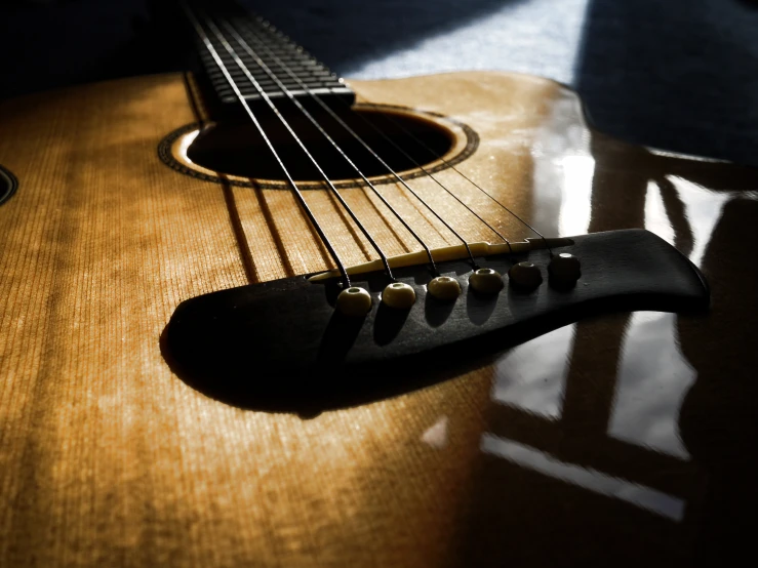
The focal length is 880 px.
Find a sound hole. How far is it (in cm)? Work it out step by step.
Pixel: (363, 122)
Edge pixels: (187, 151), (453, 138)
Size in pixels = sqrt((453 - 187)**2 + (151 - 138)**2) = 266 px
True size ~ 9.8 cm
Distance = focal length * true size / size in pixels = 880 * 9.8 / 266 = 32.4 cm
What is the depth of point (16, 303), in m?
0.21
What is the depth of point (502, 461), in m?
0.18
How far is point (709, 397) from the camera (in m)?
0.19
